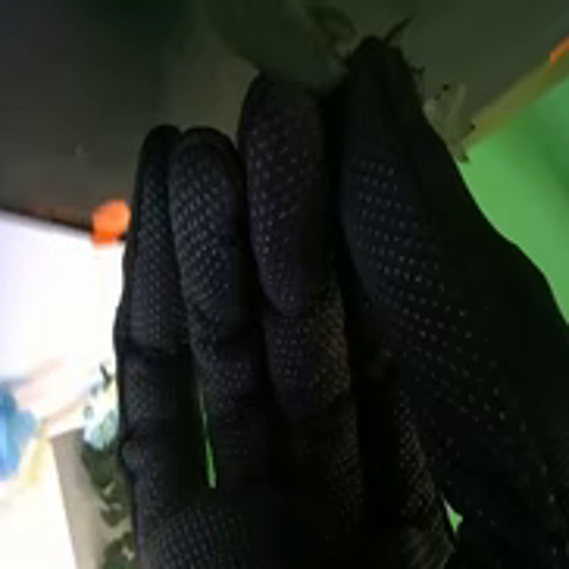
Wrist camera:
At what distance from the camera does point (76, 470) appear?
Roughly 297 centimeters.
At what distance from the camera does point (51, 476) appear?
Roughly 289 centimeters.
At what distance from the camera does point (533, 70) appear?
Roughly 28 centimeters.
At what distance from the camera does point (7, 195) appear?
Roughly 11 centimeters.
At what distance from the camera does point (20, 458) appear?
Roughly 22 centimeters.
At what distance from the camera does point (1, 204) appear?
Roughly 11 centimeters.
